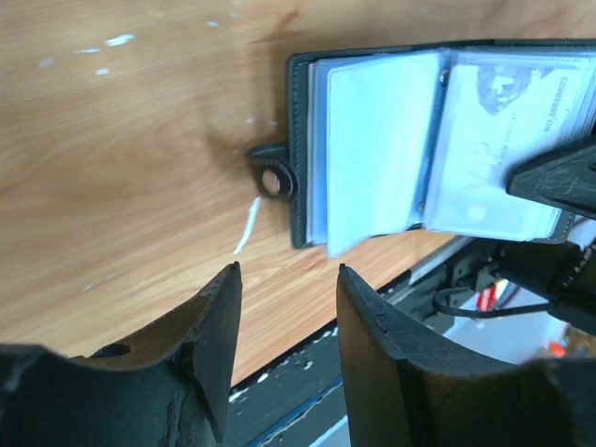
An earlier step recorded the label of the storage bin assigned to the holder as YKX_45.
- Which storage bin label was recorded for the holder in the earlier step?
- YKX_45
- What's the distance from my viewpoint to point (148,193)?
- about 17.7 cm
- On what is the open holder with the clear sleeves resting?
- The open holder is resting on the wooden table.
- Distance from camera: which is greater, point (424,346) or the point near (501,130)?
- the point near (501,130)
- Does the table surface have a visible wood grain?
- Yes, it does.
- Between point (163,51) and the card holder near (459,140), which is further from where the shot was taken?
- the card holder near (459,140)
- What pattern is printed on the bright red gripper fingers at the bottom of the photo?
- The gripper fingers are black, not red.
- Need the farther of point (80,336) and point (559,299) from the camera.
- point (559,299)
